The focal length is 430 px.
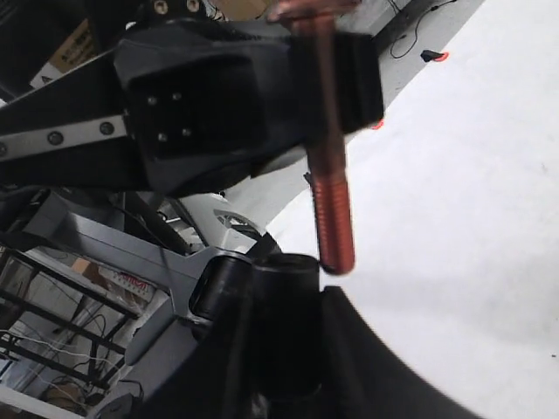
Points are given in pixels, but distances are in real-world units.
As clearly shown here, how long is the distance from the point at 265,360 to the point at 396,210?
1.678ft

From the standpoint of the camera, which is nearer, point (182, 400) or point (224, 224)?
point (182, 400)

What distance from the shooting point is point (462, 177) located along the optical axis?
54.3 cm

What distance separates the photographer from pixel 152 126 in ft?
0.425

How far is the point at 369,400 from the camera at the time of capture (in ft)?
0.234

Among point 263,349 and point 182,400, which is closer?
point 182,400

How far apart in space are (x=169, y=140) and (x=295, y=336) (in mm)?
68

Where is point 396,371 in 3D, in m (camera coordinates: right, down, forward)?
(0.020, 0.032, 0.077)

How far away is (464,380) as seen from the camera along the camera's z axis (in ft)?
1.309

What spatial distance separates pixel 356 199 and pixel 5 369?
312.3 centimetres

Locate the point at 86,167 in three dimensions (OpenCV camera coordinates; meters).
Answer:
(-0.072, -0.009, 0.159)

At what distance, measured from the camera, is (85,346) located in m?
2.739

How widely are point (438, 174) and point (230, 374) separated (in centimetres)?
54.1

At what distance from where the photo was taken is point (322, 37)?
101 mm

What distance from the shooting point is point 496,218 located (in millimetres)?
475

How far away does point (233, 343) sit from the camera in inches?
3.57

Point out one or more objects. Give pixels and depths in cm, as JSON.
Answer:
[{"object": "black sleeve", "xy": [284, 319], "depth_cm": 10.2}]
